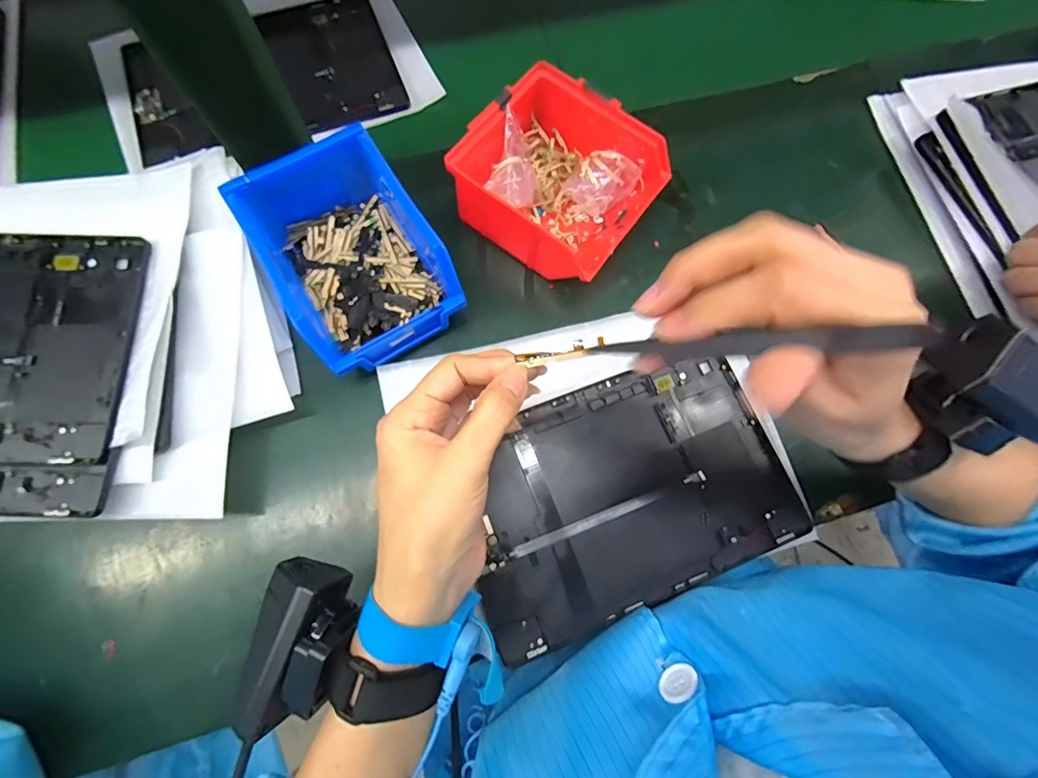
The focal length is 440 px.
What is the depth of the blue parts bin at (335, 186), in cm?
32.2
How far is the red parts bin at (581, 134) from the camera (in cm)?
34.9
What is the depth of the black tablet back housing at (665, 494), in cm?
32.0
